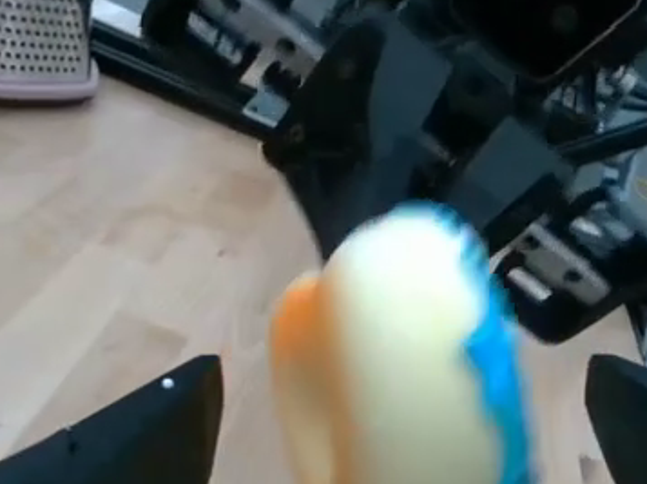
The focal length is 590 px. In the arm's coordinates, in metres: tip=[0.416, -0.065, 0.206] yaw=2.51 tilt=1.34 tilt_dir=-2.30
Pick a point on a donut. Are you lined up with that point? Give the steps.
Donut: pixel (399, 414)
Where the gripper would land, going straight down: (403, 374)
Gap right in the picture: about -0.005 m
Gap up in the picture: about -0.016 m
Picture right, in the arm's axes = (cos(yaw), sin(yaw)) = (cos(2.51), sin(2.51)) = (-0.807, 0.590)
Picture up, in the arm's axes = (-sin(yaw), cos(yaw)) = (-0.590, -0.807)
Move = gap right * picture right + gap up * picture up = -0.005 * (-0.807, 0.590) + (-0.016) * (-0.590, -0.807) = (0.013, 0.010) m
Target = tip + move = (0.416, -0.065) + (0.013, 0.010) = (0.429, -0.055) m
Distance to move = sqrt(0.013^2 + 0.010^2) = 0.016 m
Lined up (within 0.02 m)? 0.016 < 0.02, so yes
